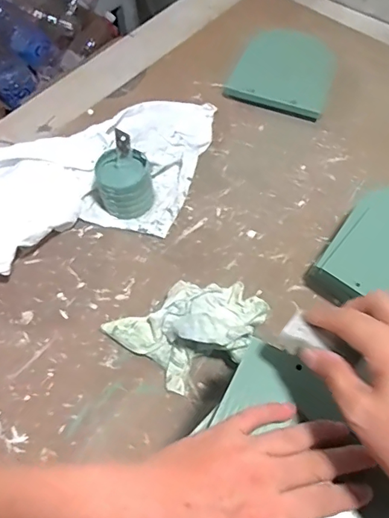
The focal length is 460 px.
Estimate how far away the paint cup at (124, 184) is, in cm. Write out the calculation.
Edges: (130, 149), (130, 219)
Actual size ≈ 8.6 cm
Size in pixels = 219 − 149 = 70 px
Depth = focal length × actual size / size in pixels = 460 × 8.6 / 70 = 56.5 cm
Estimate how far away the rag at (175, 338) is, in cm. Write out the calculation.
Edges: (101, 329), (269, 307)
Actual size ≈ 17.6 cm
Size in pixels = √((269 − 101)² + (329 − 307)²) = 169 px
Depth = focal length × actual size / size in pixels = 460 × 17.6 / 169 = 47.9 cm
